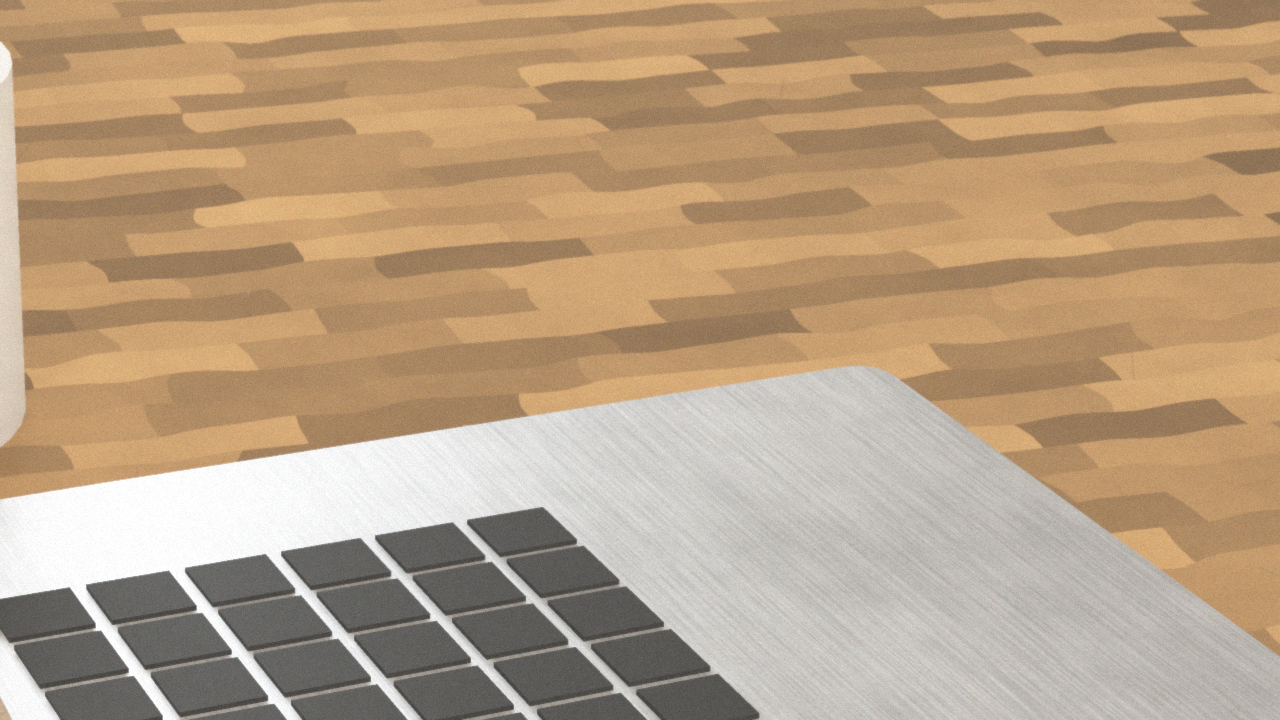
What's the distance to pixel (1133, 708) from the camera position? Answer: About 61.4 cm
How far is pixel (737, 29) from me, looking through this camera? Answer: About 102.8 cm
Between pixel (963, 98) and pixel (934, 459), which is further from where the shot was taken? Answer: Pixel (963, 98)
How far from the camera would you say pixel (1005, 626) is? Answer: About 64.2 cm
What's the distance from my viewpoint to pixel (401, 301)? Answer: About 81.7 cm
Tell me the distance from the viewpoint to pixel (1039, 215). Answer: About 88.5 cm
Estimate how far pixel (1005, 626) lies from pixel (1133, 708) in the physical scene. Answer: About 3.6 cm
